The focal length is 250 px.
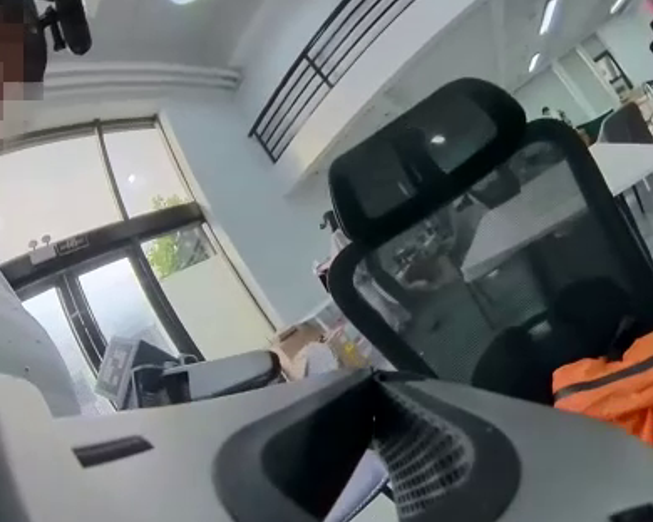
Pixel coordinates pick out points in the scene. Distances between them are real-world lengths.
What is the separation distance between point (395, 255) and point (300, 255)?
3230 millimetres

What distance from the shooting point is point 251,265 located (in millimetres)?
3136

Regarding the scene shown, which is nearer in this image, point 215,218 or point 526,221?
point 526,221

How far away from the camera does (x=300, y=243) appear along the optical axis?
12.038 feet

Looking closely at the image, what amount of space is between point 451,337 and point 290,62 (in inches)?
159.19

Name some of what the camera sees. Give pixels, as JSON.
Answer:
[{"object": "bag", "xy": [648, 388]}]

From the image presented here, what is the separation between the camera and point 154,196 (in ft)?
9.895

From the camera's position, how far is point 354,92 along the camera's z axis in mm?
2495

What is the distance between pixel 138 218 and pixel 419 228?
3.379 metres

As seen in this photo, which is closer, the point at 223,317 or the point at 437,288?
the point at 437,288

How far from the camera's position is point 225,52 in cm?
341.5

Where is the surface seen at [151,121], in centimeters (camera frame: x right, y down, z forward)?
(-278.6, -206.2, 326.9)

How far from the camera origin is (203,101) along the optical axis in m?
3.556

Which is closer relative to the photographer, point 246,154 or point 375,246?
point 375,246

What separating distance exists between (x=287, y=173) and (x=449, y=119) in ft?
11.504

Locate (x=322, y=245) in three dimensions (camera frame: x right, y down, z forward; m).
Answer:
(-0.069, -0.244, 3.881)

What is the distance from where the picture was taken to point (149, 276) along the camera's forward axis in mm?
2573

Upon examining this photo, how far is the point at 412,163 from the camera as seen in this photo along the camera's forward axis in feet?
1.186
